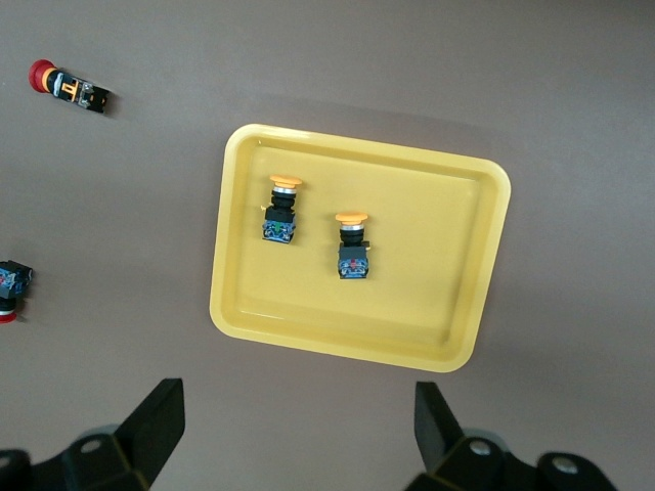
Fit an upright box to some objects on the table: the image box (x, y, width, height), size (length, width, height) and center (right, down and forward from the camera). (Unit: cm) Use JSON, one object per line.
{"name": "yellow tray", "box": [210, 125, 301, 247], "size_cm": [33.0, 26.4, 2.8], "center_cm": [3.1, 0.8, 48.6]}

